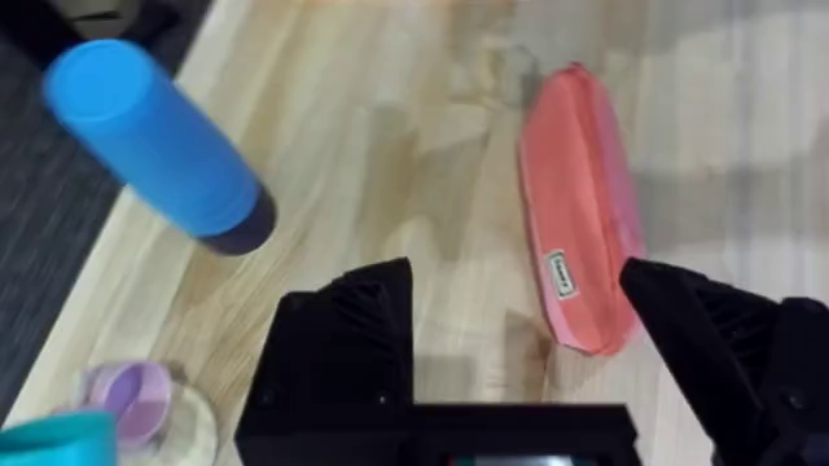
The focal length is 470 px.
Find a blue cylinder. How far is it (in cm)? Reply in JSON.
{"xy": [117, 101], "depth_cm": 23.8}
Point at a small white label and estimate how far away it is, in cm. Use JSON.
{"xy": [562, 278], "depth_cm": 36.2}
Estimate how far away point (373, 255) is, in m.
0.415
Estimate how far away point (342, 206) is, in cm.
43.0
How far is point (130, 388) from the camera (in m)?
0.329
